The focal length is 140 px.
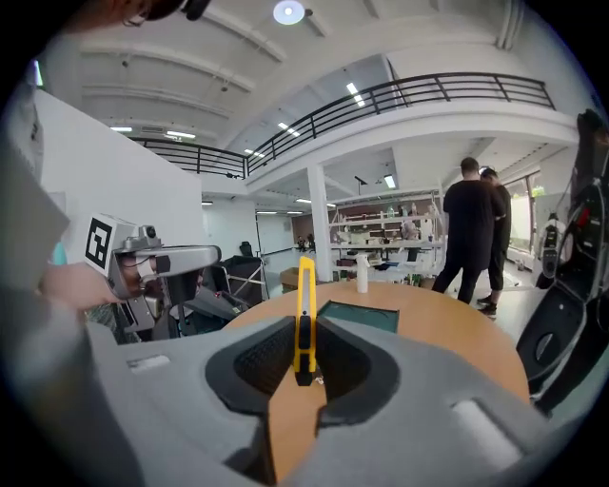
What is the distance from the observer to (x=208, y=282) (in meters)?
1.184

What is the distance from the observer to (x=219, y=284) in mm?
1345

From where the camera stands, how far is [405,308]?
498mm

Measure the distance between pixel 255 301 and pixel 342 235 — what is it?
1849 millimetres

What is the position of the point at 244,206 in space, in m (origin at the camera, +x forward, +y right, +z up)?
(5.036, -2.324, 1.379)

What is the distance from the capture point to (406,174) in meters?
3.128

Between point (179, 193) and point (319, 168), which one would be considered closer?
point (179, 193)

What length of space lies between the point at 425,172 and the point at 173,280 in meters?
4.781

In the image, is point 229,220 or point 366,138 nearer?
point 366,138

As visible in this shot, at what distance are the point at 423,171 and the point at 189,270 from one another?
464.4cm

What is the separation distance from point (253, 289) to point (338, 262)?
1.688 m

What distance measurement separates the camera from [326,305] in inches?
18.54

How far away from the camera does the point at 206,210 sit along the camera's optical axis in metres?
4.086

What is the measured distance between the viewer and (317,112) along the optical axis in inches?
92.18

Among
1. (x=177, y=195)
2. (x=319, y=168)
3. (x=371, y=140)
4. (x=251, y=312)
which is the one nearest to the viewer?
(x=251, y=312)

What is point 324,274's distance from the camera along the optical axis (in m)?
2.780

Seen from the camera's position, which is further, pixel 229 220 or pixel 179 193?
pixel 229 220

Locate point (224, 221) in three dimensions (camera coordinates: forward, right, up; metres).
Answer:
(4.516, -2.822, 0.778)

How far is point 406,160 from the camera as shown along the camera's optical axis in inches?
94.10

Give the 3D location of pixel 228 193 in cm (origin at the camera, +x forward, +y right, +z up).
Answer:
(349.9, -209.3, 135.9)

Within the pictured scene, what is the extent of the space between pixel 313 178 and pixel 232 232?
3606 millimetres

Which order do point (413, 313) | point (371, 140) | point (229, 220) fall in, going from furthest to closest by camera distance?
point (229, 220), point (371, 140), point (413, 313)

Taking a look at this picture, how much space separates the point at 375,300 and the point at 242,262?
1.767m
